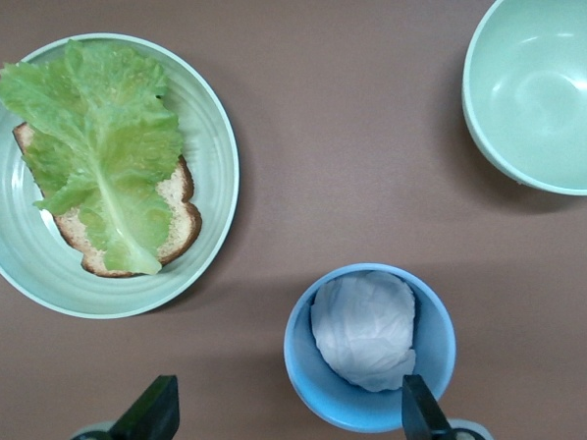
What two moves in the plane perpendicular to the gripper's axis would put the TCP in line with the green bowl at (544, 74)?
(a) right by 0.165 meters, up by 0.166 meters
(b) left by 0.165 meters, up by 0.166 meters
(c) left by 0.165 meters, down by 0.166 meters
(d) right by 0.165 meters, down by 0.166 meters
(a)
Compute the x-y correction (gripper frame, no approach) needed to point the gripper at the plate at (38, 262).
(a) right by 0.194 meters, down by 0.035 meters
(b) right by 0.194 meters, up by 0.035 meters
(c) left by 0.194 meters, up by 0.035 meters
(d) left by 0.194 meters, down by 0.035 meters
(c)
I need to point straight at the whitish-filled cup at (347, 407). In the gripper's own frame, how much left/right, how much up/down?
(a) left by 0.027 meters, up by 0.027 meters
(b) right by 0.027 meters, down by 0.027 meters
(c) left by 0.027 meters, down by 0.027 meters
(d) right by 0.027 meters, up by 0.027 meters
(b)
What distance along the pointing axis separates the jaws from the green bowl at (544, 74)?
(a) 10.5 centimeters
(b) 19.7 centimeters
(a)
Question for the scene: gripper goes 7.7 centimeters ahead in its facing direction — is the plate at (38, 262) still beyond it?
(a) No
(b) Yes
(b)
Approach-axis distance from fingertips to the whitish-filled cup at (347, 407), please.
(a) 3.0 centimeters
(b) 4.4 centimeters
(a)
